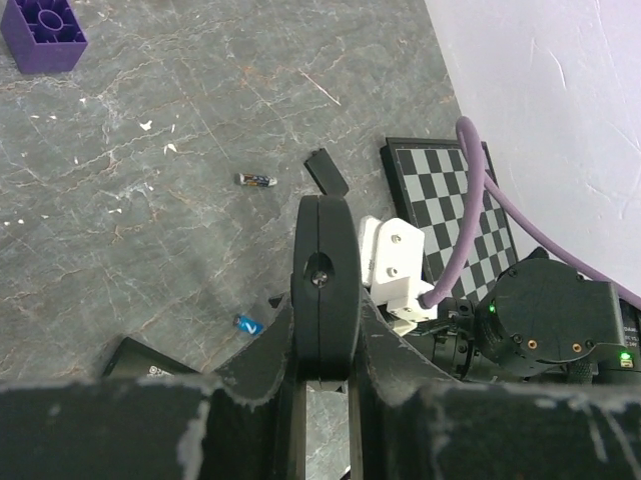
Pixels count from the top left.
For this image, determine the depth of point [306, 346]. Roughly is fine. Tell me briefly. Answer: Point [306, 346] sits about 91 mm away.
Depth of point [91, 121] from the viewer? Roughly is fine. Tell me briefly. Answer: Looks like 318 mm.
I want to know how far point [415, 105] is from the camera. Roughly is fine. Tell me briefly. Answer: Close to 661 mm.
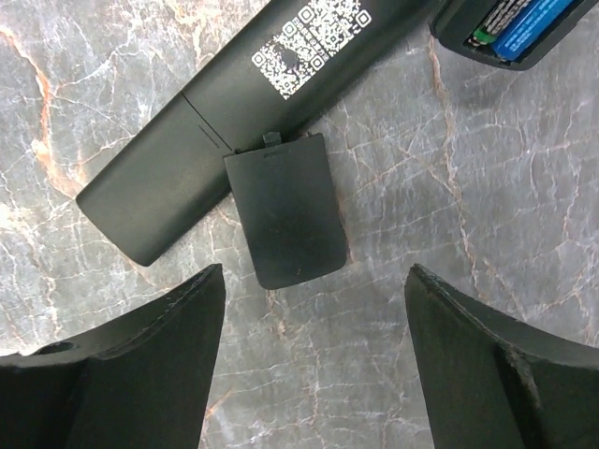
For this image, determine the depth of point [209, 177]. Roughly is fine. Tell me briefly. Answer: Point [209, 177] sits about 154 mm away.
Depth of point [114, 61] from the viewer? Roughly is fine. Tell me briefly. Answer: Looks like 160 mm.
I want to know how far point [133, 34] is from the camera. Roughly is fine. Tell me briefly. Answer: Close to 157 mm.
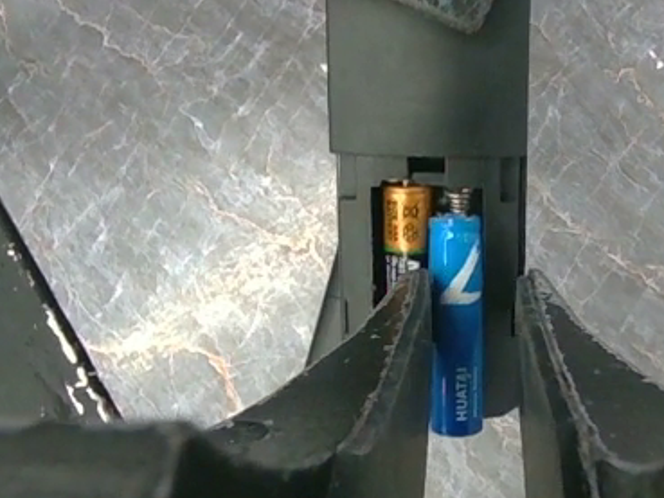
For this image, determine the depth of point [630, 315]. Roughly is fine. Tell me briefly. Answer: Point [630, 315] sits about 319 mm away.
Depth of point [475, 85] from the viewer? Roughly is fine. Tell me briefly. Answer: Looks like 139 mm.
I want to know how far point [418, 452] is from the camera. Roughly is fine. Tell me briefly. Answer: Close to 118 mm.
